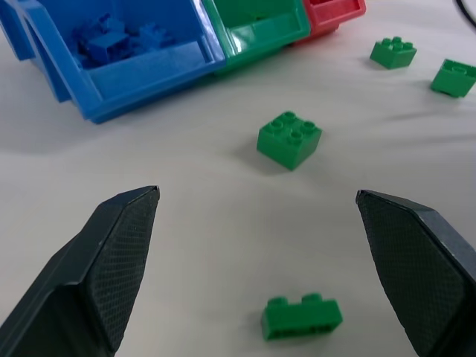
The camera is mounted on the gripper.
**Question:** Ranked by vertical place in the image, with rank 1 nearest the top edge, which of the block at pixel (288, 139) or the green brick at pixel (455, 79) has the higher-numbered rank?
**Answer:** The block.

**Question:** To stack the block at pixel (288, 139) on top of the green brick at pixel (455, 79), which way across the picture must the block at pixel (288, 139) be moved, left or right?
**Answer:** Right.

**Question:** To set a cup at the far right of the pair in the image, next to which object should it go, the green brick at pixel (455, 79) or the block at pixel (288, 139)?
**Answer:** The green brick.

